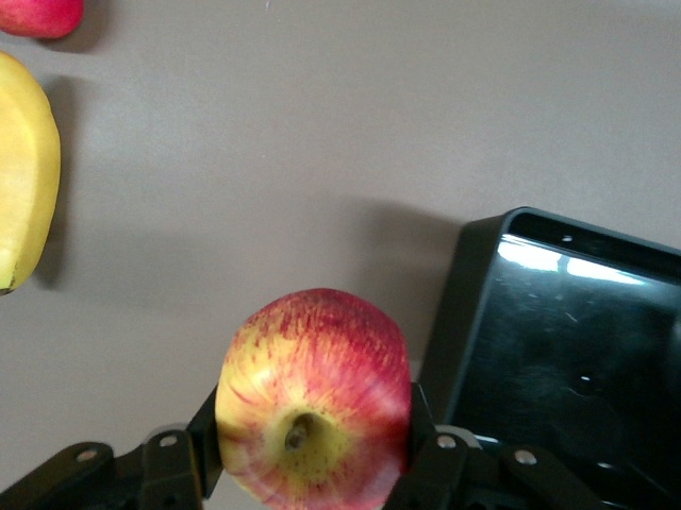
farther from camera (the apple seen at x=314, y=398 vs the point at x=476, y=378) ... point at x=476, y=378
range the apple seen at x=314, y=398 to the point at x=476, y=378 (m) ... 0.324
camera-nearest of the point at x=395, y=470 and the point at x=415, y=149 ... point at x=395, y=470
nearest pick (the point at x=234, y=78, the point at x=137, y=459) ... point at x=137, y=459
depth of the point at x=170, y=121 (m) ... 0.354
